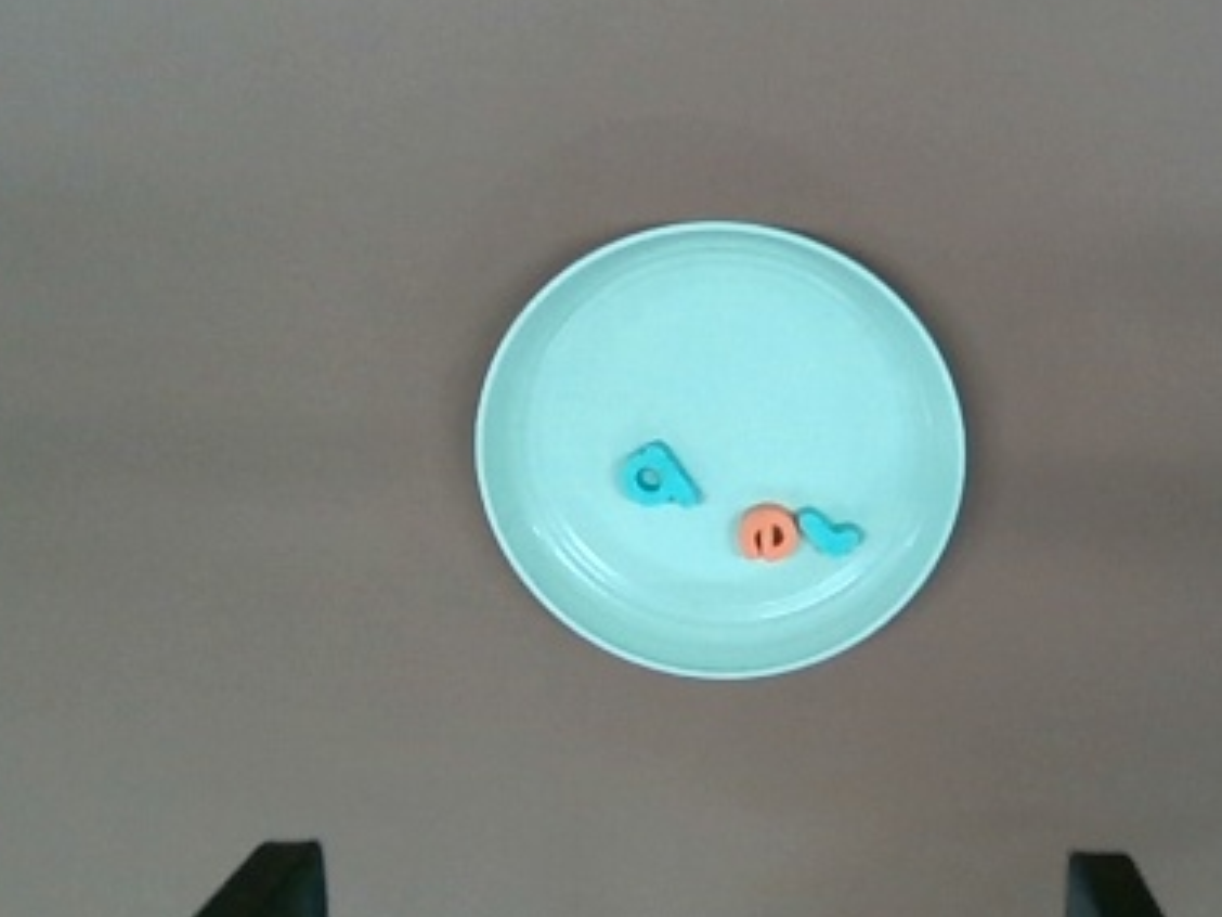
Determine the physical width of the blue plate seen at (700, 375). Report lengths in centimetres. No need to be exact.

Roughly 20 cm

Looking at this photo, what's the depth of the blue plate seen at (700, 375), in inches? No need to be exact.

Roughly 21 in

